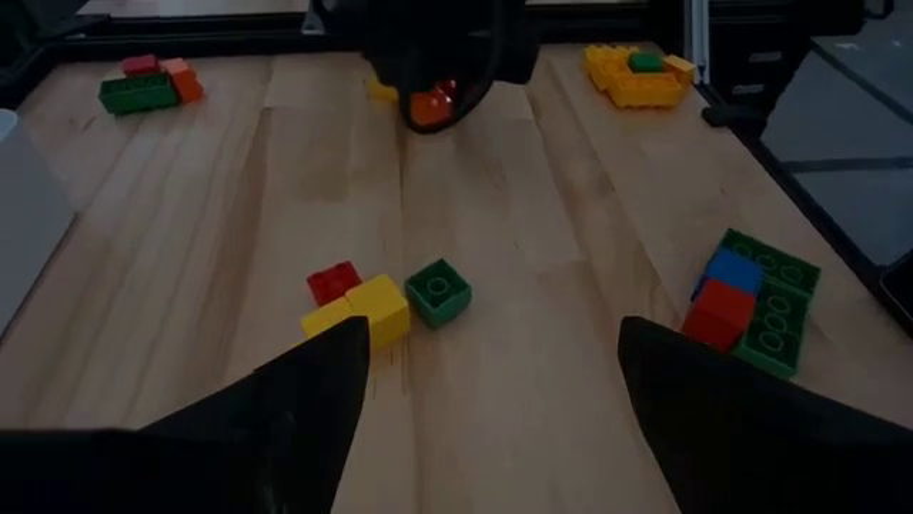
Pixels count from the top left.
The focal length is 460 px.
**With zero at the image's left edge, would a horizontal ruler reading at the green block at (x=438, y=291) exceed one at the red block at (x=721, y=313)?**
no

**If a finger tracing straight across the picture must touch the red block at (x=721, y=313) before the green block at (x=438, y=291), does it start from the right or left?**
right

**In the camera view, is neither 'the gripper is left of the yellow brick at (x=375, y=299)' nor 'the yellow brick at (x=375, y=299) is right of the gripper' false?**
no

